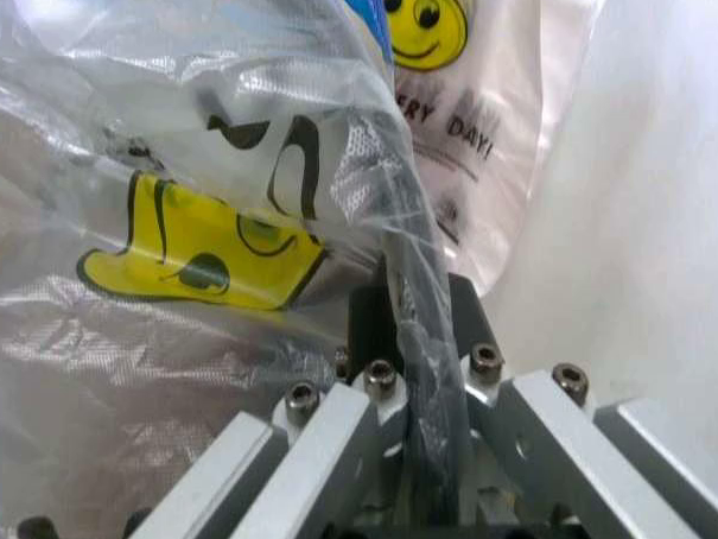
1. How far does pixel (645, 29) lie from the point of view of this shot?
about 0.309 metres
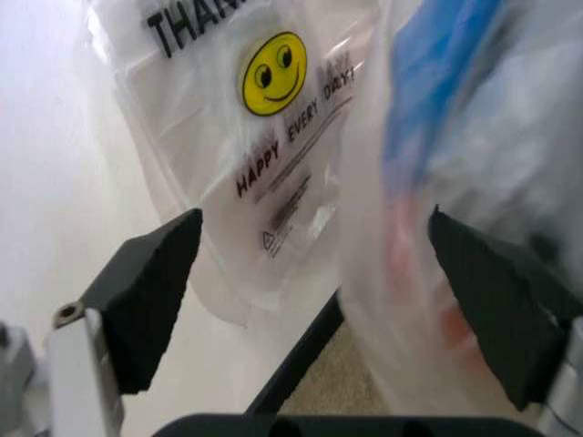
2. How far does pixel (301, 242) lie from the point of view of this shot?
about 0.407 metres
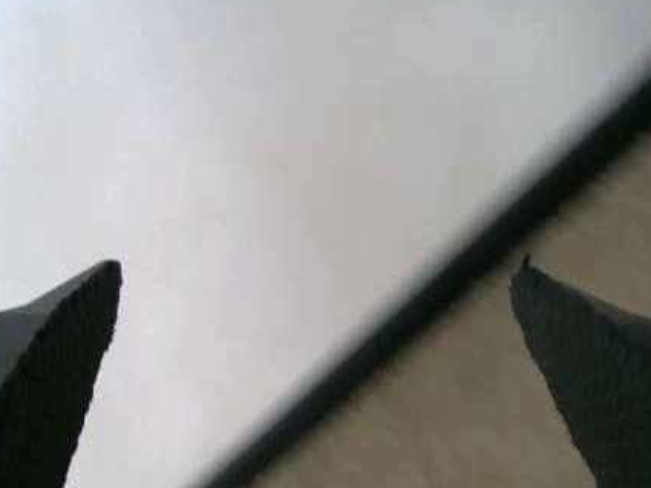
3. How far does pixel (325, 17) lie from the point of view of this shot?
about 0.353 metres
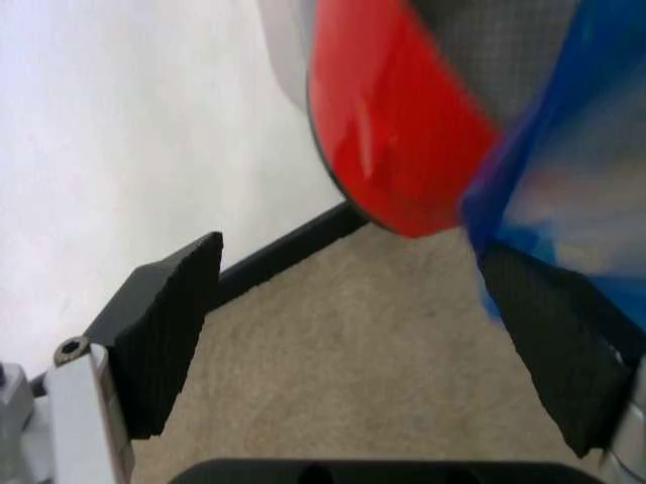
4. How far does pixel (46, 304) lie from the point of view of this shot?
about 0.467 metres
